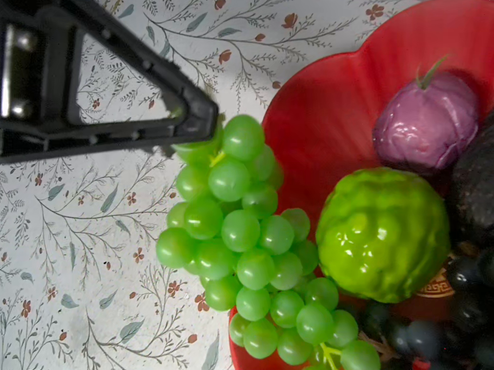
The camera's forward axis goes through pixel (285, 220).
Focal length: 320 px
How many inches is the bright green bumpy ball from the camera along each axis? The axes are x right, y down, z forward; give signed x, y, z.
(2.0, 0.1, 5.9)
